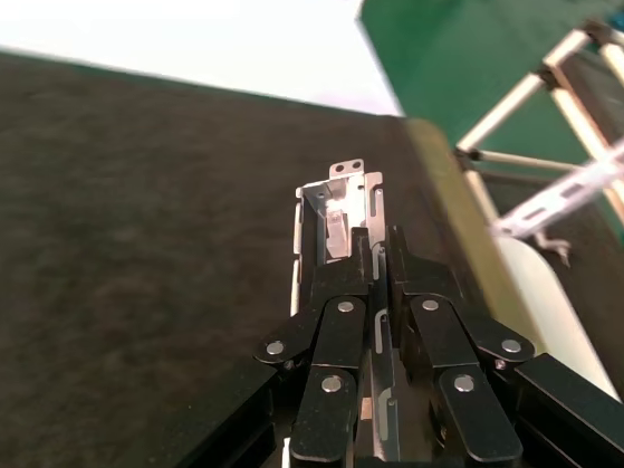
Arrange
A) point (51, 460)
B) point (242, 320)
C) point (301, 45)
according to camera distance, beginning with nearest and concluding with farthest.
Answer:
point (51, 460) < point (242, 320) < point (301, 45)

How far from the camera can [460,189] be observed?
405mm

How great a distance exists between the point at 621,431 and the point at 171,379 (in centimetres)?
19.0

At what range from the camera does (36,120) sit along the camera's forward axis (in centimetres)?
25.5

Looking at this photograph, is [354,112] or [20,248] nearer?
[20,248]

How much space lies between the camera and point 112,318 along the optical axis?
22.6cm

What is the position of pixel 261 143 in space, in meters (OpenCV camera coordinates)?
(-0.032, -0.059, 0.324)

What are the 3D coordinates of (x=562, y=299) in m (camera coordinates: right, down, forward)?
(0.254, 0.067, 0.471)

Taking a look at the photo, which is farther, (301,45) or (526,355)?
(301,45)

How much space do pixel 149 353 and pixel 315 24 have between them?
528 millimetres

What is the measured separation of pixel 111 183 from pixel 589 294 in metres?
1.216

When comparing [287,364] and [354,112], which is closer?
[287,364]

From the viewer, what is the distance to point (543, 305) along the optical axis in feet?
1.487

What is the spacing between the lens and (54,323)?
21.4 centimetres

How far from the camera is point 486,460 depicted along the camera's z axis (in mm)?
76

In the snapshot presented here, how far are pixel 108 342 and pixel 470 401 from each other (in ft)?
0.585

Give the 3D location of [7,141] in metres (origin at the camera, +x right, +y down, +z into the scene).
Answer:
(-0.144, -0.044, 0.243)

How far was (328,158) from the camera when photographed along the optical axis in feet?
1.142

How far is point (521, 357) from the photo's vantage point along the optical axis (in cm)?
10.0

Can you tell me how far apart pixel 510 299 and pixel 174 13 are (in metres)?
0.424

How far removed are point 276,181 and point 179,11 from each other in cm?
29.5

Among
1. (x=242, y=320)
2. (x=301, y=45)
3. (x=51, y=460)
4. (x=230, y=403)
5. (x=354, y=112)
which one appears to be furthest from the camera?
(x=301, y=45)

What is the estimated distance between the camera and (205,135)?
304 mm
